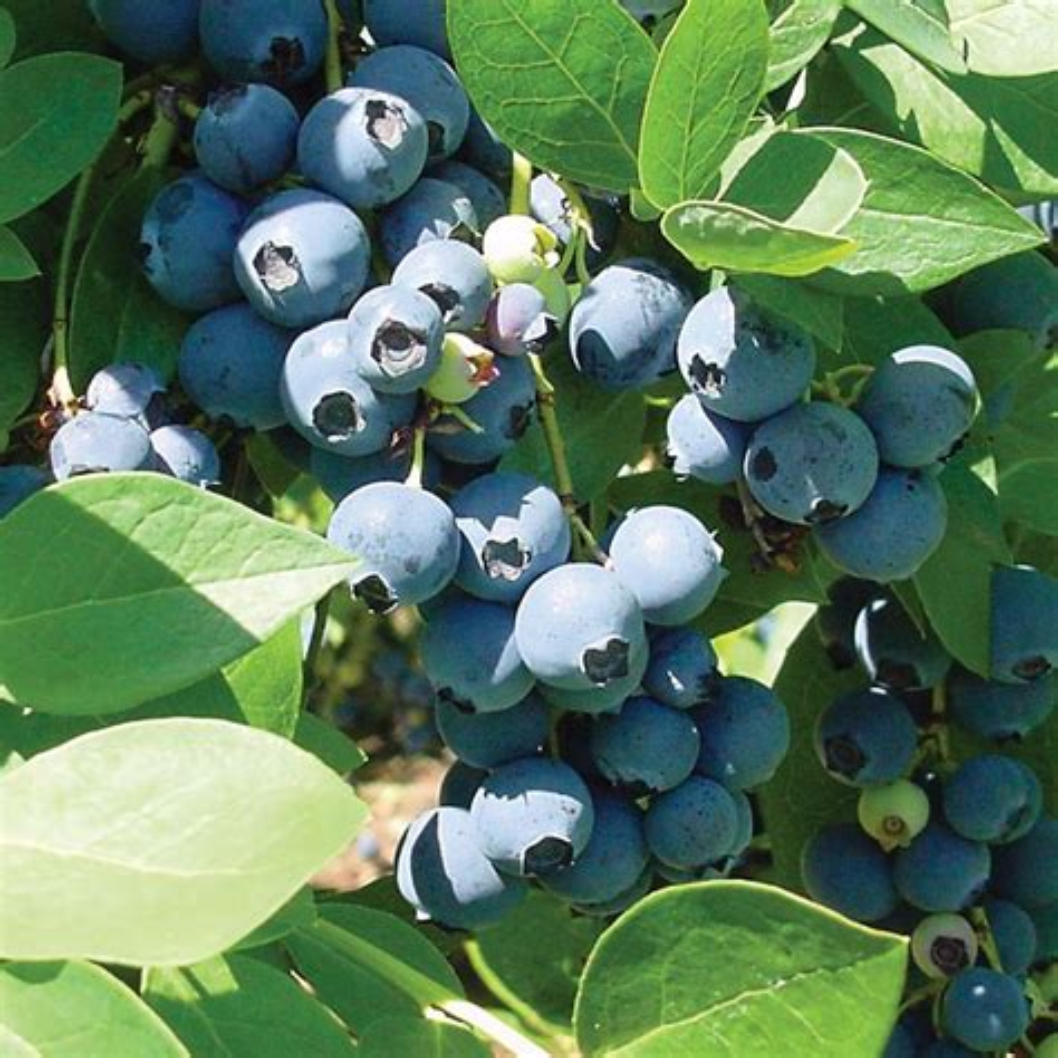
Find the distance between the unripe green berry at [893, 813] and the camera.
About 414 millimeters
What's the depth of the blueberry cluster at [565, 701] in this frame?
About 337 millimeters
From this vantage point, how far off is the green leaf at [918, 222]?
About 331 millimeters
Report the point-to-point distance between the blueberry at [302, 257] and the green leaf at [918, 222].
About 68 millimeters
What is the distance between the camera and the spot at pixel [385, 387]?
About 324 millimeters
